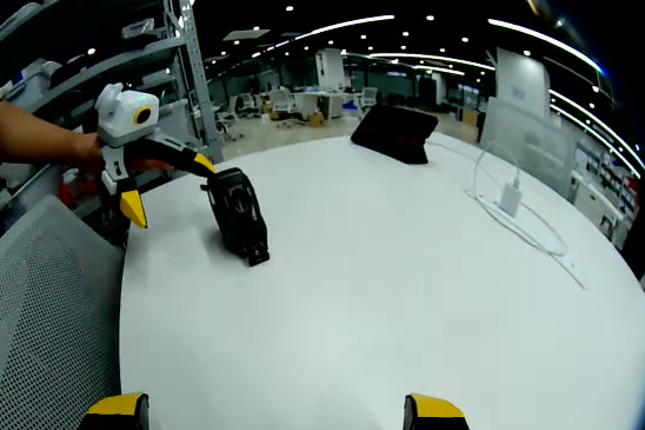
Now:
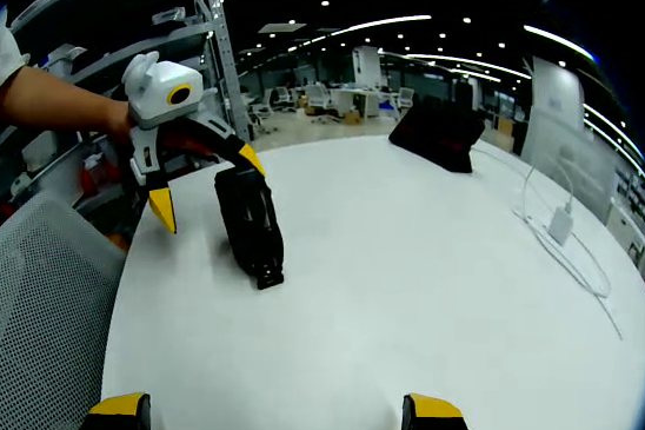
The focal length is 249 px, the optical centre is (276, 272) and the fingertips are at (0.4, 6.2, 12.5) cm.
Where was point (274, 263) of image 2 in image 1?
[262, 245]
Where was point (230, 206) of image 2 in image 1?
[223, 201]
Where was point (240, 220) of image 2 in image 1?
[232, 212]
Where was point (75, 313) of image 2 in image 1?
[83, 309]
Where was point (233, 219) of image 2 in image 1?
[226, 212]
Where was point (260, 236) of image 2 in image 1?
[248, 224]
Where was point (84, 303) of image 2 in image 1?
[90, 299]
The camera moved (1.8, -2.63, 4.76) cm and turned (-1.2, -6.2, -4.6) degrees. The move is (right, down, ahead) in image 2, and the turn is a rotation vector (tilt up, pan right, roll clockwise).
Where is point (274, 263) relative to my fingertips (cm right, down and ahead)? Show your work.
Match in image 1: (262, 245)
Lens distortion: small
Corrected for the turn = (262, 245) rotated by (1.2, 6.2, 4.6) degrees = (291, 240)
Parallax in y = 240 − 263 = -23 px
Pixels from centre = 240 − 272 = -32 px
Depth = (focal length × move down − pixels from centre × move ahead) / parallax = (249 × (-2.63) − (-32) × 4.76) / (-23) = (-654.87 − (-152.32)) / (-23) = -502.55 / (-23) = 21.9 cm
Right of the camera = (x − centre x) × depth / focal length = (274 − 276) × 21.9 / 249 = -0.2 cm
Down from the camera = (y − centre y) × depth / focal length = (263 − 272) × 21.9 / 249 = -0.8 cm
Offset = (right, down, depth) − fingertips = (-0.2, -0.8, 21.9) − (0.4, 6.2, 12.5) = (-0.6, -7.0, 9.4) cm
Between the fingers? no
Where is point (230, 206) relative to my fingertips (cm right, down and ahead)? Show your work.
Match in image 1: (223, 201)
Lens distortion: small
Corrected for the turn = (223, 201) rotated by (1.2, 6.2, 4.6) degrees = (256, 194)
Parallax in x = 256 − 230 = 26 px
Pixels from centre = 256 − 276 = -20 px
Depth = (focal length × move right − pixels from centre × move ahead) / parallax = (249 × 1.8 − (-20) × 4.76) / 26 = (448.2 − (-95.2)) / 26 = 543.4 / 26 = 20.9 cm
Right of the camera ≈ -4.1 cm
Down from the camera ≈ -5.8 cm
Offset = (right, down, depth) − fingertips = (-4.1, -5.8, 20.9) − (0.4, 6.2, 12.5) = (-4.5, -12.0, 8.4) cm
Between the fingers? no
